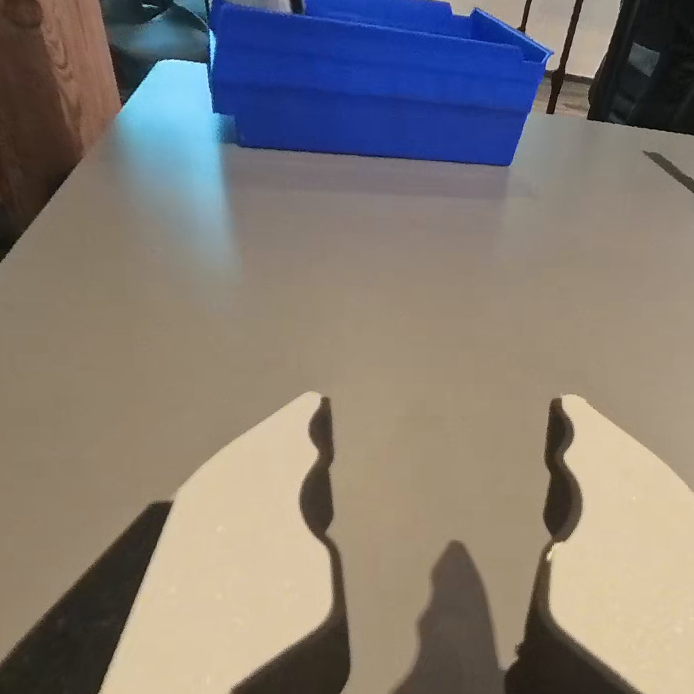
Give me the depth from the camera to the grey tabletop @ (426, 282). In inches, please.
14.8

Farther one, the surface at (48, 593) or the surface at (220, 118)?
surface at (220, 118)

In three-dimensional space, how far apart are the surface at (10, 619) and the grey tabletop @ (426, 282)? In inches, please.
11.1

